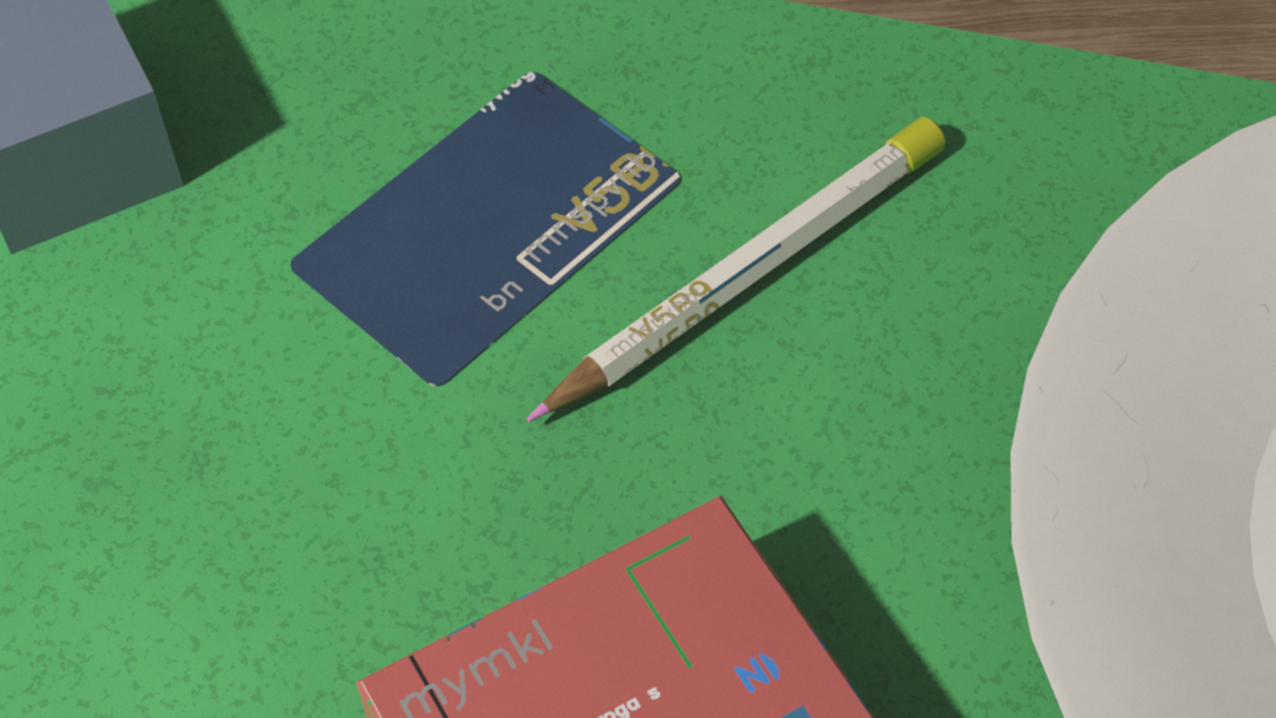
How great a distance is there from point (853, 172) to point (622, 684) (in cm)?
15.7

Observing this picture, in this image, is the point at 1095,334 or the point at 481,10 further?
the point at 481,10

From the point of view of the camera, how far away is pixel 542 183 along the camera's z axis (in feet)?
1.765

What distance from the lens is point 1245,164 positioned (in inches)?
20.23

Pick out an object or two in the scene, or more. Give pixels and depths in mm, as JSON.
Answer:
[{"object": "pencil", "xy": [747, 264], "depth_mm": 512}]

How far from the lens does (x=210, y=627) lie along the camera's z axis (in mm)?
472

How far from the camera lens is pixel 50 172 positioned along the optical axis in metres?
0.515

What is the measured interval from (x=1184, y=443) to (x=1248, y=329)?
1.43 inches

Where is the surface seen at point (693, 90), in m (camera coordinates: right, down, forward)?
(0.014, -0.069, 0.555)

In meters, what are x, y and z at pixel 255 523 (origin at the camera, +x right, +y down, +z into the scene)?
(-0.087, 0.037, 0.486)

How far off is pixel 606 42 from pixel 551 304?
0.280ft

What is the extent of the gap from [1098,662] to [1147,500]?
46mm

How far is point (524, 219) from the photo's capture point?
0.532m

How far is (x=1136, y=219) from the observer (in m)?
0.503

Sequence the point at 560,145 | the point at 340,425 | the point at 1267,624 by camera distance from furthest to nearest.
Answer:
the point at 560,145, the point at 340,425, the point at 1267,624

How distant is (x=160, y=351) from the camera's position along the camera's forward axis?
1.684 feet

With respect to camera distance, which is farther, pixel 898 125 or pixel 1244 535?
pixel 898 125

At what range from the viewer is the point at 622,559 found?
0.447m
